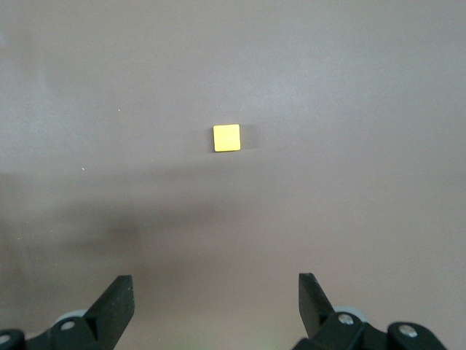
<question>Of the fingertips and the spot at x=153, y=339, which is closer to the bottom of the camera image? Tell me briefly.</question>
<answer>The spot at x=153, y=339 is closer to the bottom edge than the fingertips.</answer>
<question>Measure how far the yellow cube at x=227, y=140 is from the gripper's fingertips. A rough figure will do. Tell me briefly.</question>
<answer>Close to 410 mm.</answer>
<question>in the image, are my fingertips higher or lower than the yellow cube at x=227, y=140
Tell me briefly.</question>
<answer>In the image, the fingertips appear lower than the yellow cube at x=227, y=140.</answer>
